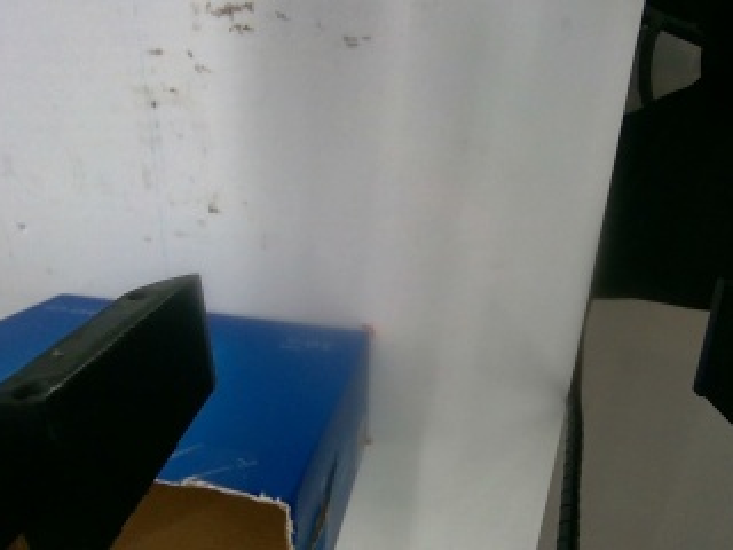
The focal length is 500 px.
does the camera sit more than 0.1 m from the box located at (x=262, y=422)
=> Yes
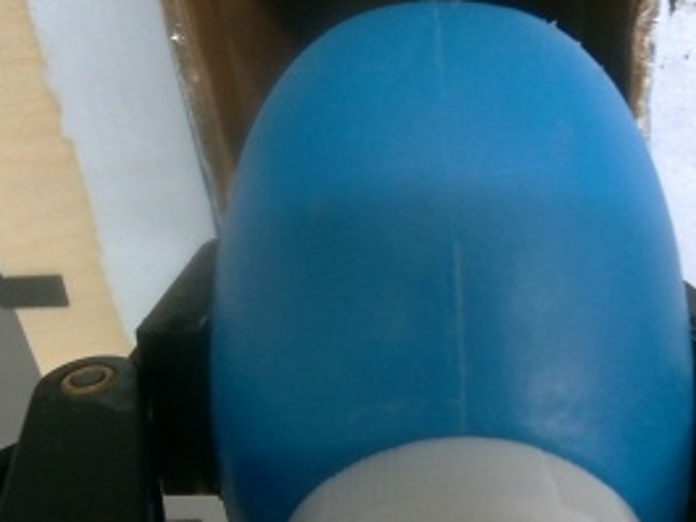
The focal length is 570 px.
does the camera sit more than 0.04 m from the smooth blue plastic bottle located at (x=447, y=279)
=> Yes
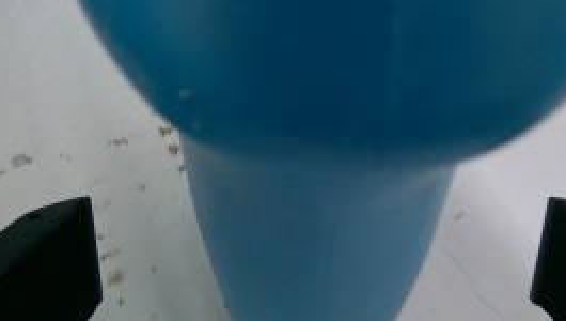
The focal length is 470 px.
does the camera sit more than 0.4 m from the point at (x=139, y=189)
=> No
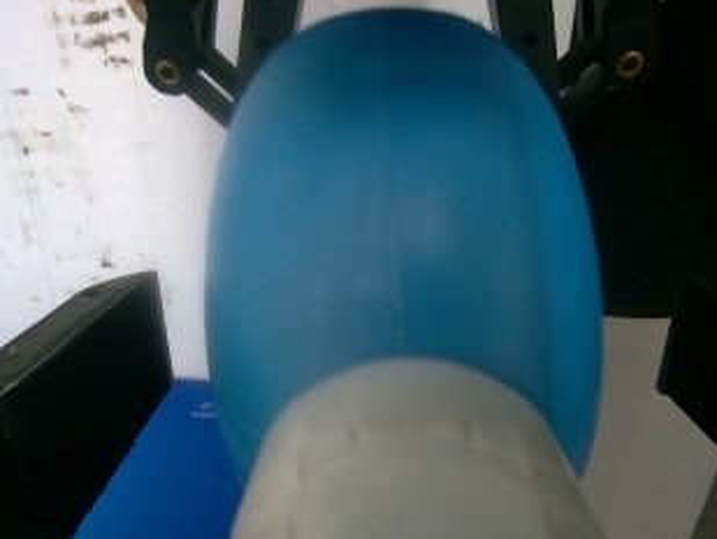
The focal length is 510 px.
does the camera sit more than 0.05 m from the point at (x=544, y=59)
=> Yes
